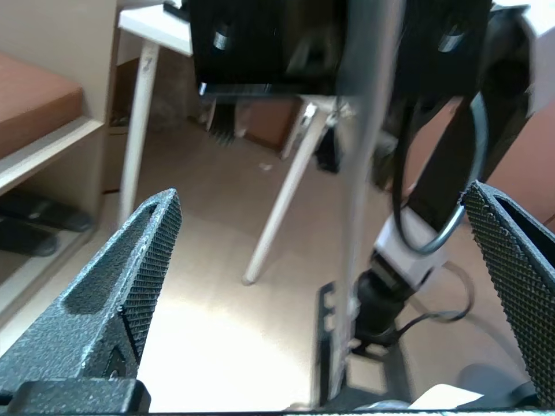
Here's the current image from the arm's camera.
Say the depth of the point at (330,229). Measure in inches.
I'd estimate 73 in.
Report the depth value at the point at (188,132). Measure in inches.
The camera is 78 in from the point at (188,132).
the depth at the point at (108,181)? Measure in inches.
It's about 55 in away.
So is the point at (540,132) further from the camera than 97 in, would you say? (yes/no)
No.
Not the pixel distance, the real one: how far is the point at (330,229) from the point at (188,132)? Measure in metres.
I get 0.89 m.
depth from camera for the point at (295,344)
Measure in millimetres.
Maybe 1234 mm.
